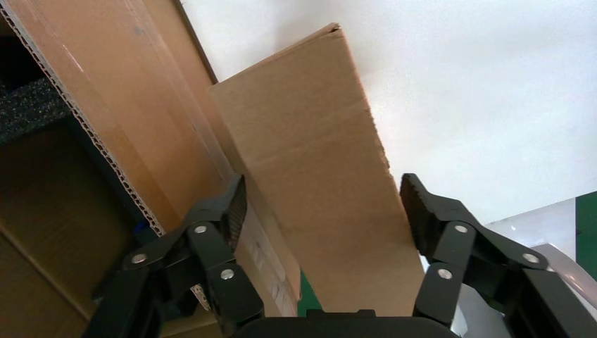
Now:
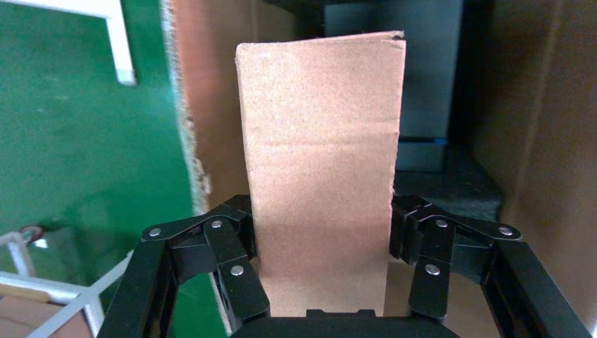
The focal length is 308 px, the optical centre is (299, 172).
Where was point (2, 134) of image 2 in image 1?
out of view
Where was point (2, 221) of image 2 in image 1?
out of view
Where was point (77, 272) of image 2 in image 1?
out of view
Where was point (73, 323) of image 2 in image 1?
out of view
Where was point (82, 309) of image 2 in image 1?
out of view
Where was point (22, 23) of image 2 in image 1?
out of view
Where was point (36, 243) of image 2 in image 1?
out of view
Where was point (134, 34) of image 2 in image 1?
out of view
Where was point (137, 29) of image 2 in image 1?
out of view
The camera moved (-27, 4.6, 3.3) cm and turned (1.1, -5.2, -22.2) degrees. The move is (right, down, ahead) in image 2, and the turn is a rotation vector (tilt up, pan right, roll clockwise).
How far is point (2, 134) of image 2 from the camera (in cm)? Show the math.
Match in image 1: out of view, so can't triangulate
Depth ≈ 124.5 cm
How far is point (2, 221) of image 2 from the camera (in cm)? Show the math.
Match in image 1: out of view, so can't triangulate
Depth ≈ 150.1 cm
